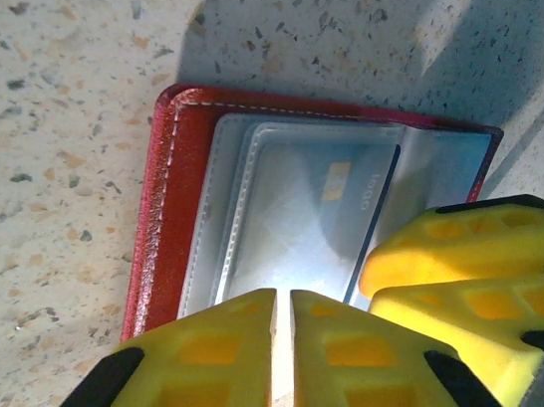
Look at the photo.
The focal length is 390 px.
Q1. How far would the fingers have to move in a straight line to touch the pale credit card seen at (298, 218), in inches? No need to be exact.
A1. 1 inch

